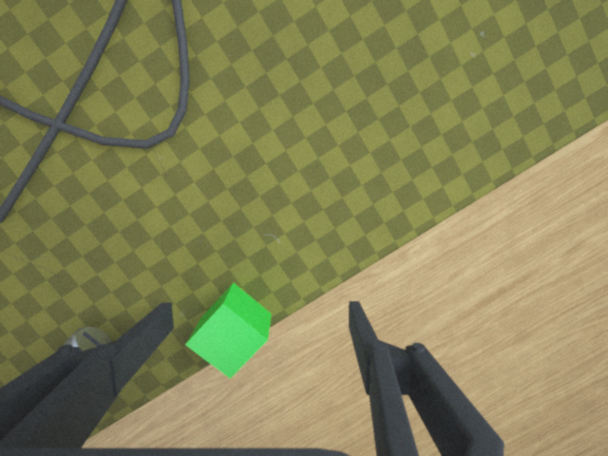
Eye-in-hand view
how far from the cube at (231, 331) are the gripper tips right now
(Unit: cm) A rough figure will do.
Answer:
2 centimetres in a straight line.
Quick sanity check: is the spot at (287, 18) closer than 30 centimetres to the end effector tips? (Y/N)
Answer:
Y
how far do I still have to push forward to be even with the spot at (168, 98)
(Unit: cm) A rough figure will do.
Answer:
The spot at (168, 98) is 1 centimetre ahead.
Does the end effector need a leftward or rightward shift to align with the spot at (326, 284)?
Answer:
Right for the spot at (326, 284).
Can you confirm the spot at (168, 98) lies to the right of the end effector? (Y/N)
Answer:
N
